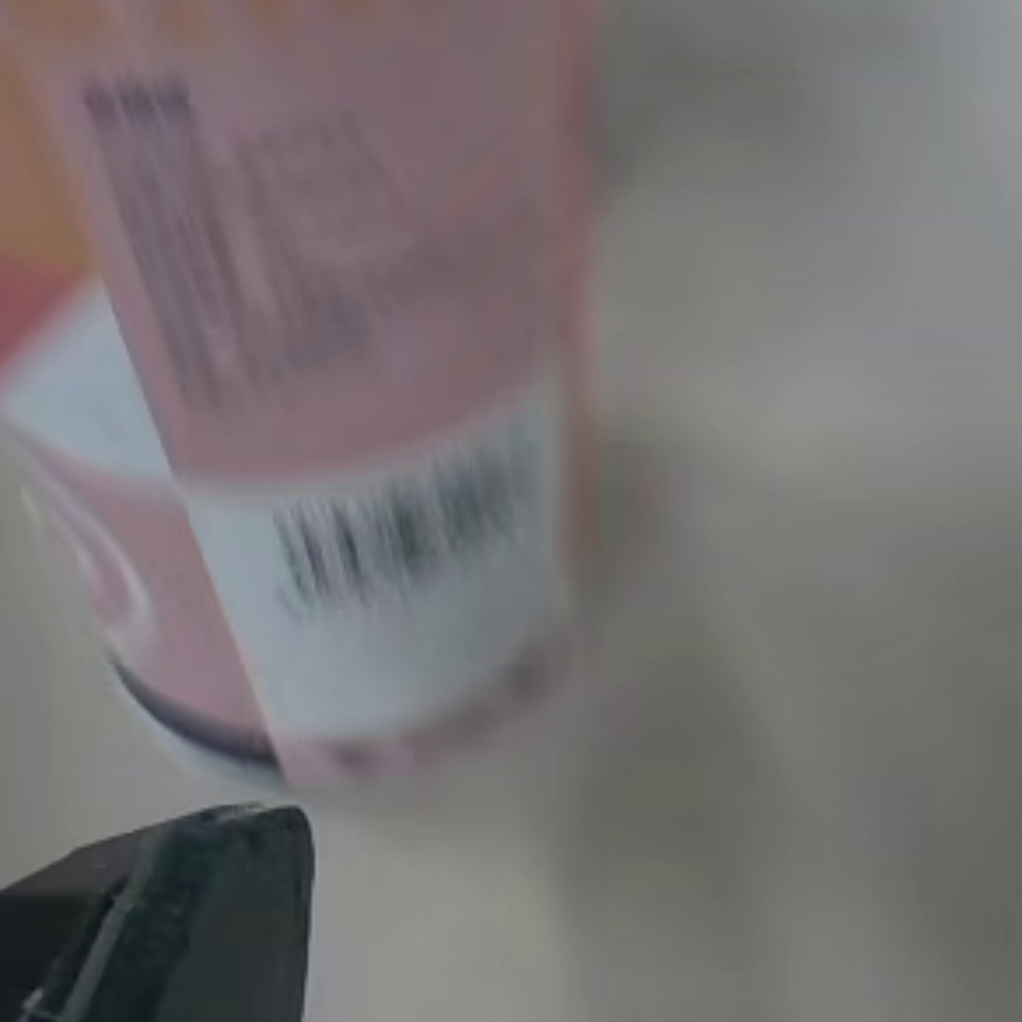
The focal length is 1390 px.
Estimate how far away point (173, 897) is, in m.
0.073
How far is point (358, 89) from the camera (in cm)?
8.7
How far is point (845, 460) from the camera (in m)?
0.181
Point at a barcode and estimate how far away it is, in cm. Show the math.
Position in the image: (362, 547)
Edges: (289, 570), (534, 487)
Span in pixels = sqrt((534 - 289)^2 + (570 - 487)^2) = 259 px
Actual span ≈ 2.5 cm
Depth = focal length * actual span / span in pixels = 1390 * 2.5 / 259 = 13.4 cm
